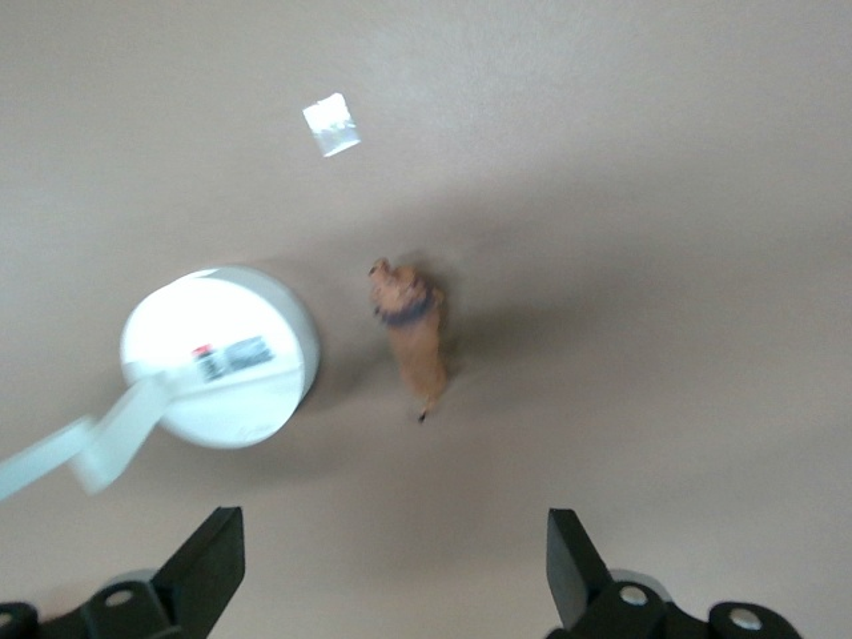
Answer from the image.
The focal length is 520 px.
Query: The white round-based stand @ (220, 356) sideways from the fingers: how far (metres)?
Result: left by 0.13 metres
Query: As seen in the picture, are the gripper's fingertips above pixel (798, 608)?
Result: yes
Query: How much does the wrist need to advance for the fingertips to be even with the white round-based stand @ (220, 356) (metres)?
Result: approx. 0.17 metres
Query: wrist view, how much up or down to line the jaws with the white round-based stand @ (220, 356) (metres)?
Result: up by 0.03 metres
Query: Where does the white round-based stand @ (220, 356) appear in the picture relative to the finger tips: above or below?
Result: above
